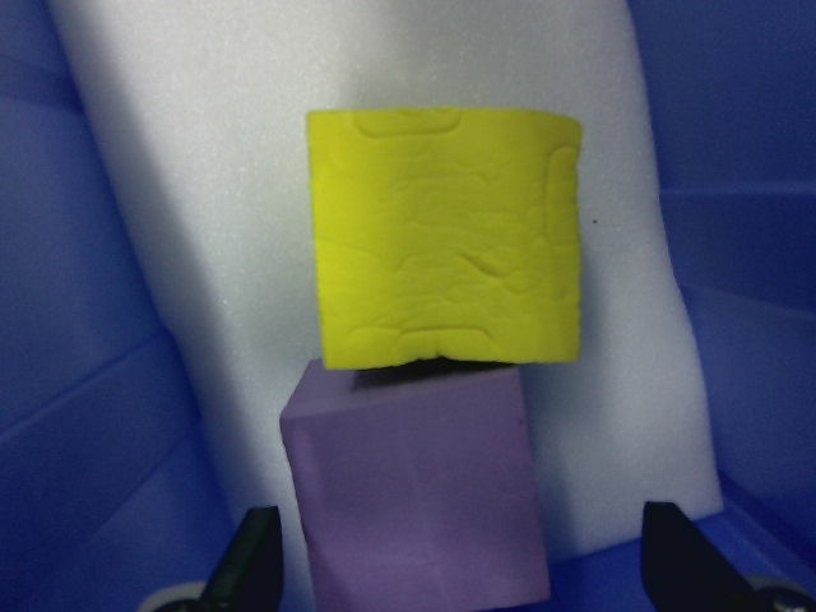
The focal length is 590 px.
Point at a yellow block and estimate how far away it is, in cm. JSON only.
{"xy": [446, 236], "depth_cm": 13.1}
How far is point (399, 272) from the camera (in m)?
0.13
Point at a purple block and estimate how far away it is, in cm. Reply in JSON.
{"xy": [415, 491], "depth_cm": 13.8}
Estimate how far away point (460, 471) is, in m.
0.14
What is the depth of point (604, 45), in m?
0.18
